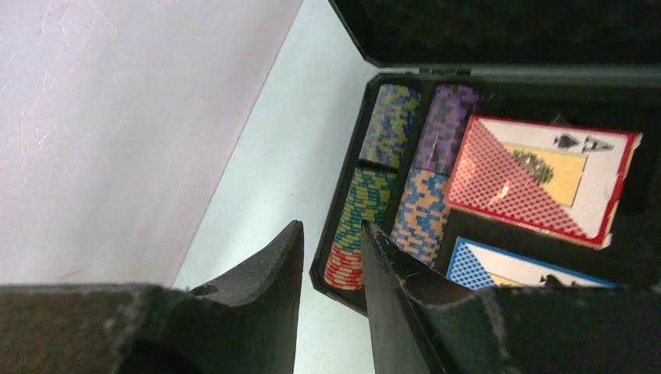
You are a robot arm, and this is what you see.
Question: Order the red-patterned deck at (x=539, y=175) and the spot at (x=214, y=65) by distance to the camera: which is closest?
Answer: the red-patterned deck at (x=539, y=175)

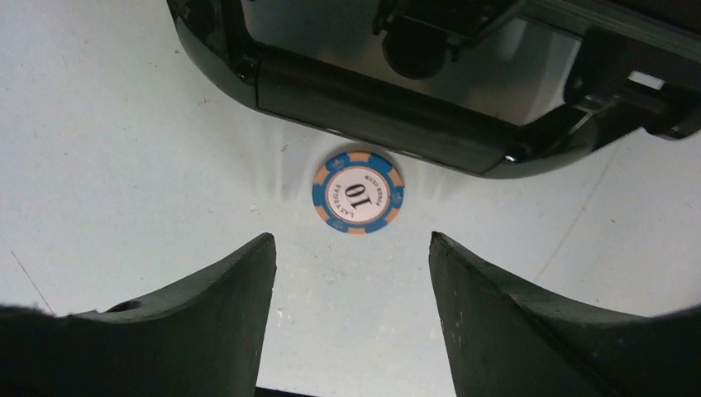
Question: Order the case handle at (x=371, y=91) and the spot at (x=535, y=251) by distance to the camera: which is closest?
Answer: the case handle at (x=371, y=91)

